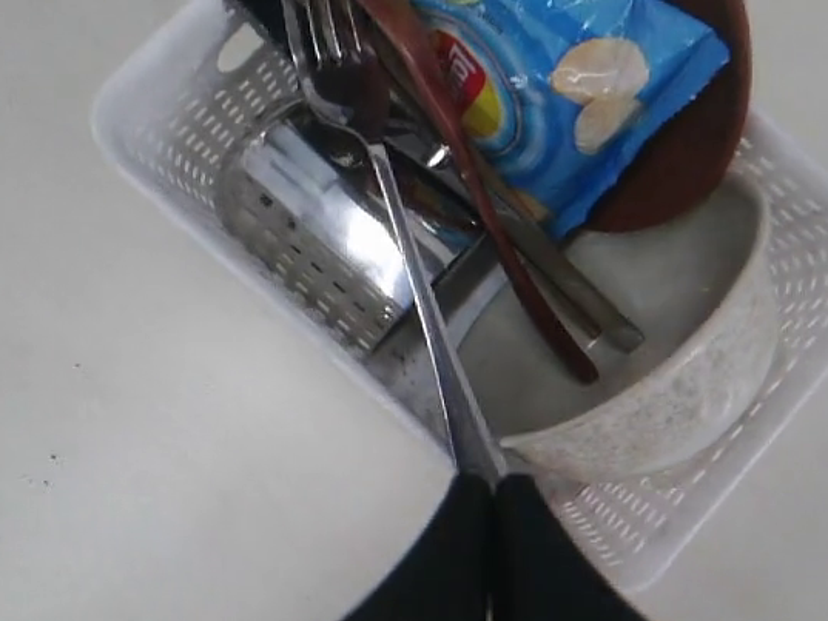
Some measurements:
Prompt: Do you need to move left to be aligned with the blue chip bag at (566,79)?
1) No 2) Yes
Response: 1

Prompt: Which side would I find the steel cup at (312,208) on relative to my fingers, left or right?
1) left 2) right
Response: 1

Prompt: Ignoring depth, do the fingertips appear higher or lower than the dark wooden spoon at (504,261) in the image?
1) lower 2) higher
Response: 1

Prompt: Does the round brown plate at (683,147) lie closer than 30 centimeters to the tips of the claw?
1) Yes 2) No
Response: 1

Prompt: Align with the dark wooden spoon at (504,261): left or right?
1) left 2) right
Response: 2

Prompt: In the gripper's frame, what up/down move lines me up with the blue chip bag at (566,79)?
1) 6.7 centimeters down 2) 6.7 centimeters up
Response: 2

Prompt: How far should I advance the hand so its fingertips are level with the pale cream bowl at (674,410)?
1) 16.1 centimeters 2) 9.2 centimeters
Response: 2

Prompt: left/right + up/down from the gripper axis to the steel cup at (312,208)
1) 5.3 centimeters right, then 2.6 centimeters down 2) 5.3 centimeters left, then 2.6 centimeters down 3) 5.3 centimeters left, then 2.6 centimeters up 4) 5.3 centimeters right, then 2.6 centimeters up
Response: 3

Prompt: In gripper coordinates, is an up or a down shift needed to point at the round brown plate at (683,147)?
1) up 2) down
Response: 1

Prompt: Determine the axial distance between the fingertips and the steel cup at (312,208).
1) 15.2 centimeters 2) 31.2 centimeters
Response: 1

